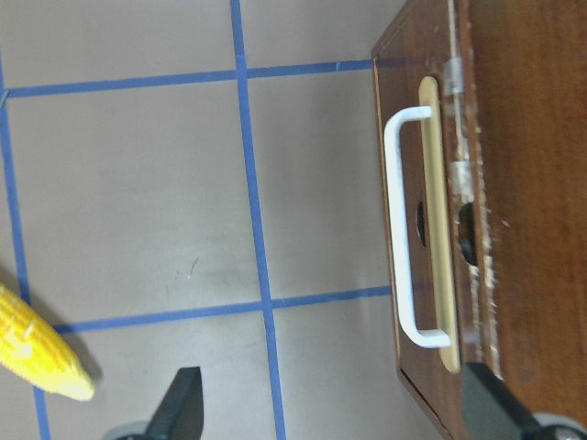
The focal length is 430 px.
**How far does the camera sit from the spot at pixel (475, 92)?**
24.1 centimeters

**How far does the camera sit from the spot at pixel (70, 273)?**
44.7 centimeters

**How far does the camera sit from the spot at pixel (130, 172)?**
44.0 centimeters

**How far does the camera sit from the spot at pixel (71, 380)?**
43.6 centimeters

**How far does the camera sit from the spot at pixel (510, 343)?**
25.0 centimeters

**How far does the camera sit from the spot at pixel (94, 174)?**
43.8 centimeters

